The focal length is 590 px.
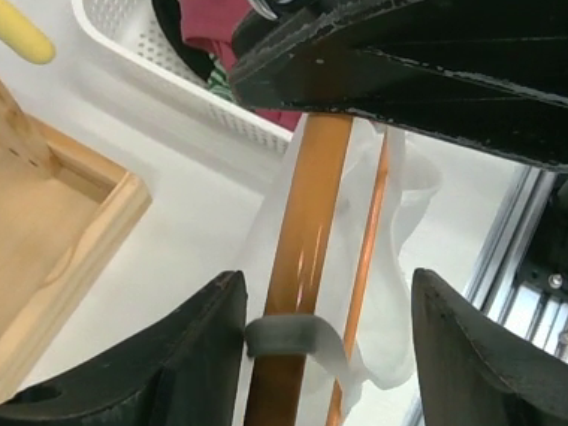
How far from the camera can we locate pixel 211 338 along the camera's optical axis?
4.34 inches

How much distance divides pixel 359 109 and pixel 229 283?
0.05m

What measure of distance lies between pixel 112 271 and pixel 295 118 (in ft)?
0.73

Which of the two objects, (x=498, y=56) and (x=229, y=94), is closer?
(x=498, y=56)

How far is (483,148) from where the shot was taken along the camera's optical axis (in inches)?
4.79

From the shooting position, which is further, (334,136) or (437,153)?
(437,153)

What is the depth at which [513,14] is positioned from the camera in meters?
0.10

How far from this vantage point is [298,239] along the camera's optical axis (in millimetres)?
131

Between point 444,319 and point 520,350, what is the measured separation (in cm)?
1.9

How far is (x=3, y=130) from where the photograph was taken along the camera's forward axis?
20.21 inches

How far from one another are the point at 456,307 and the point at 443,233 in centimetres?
47.8

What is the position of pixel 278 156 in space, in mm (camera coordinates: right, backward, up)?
(-4, -601, 58)

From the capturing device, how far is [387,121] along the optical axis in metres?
0.13

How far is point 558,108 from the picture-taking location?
114 millimetres

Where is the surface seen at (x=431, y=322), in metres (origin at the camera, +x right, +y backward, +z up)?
(0.031, -0.120, -0.023)

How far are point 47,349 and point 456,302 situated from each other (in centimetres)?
48.9

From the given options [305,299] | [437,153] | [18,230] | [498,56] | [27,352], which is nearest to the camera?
[498,56]

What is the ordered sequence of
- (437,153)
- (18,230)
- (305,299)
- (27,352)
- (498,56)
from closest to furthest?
(498,56) → (305,299) → (27,352) → (18,230) → (437,153)

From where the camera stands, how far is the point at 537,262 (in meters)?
0.56

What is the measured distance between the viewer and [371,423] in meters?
0.51

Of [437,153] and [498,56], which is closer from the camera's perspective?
[498,56]

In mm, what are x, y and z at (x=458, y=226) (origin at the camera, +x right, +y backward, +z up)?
(175, -576, -13)

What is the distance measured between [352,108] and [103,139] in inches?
20.43
